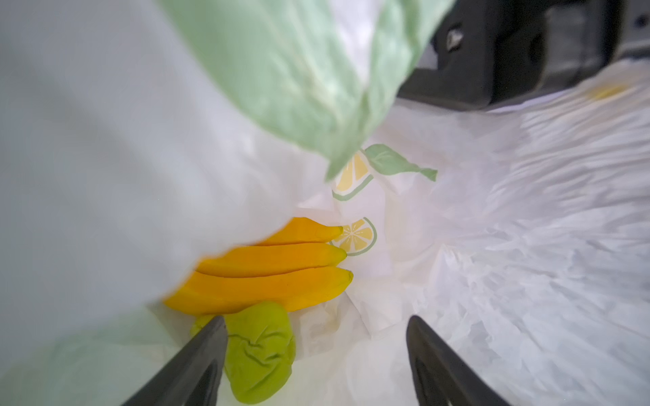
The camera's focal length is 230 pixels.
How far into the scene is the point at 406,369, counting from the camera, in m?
Around 0.224 metres.
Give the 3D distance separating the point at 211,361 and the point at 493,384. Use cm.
~20.7 centimetres
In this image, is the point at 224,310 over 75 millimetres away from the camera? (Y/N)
Y
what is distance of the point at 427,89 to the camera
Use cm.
I'd estimate 9.7 centimetres.
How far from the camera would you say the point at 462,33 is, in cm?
About 8.5 centimetres from the camera.
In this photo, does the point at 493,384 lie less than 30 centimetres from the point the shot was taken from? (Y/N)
Y
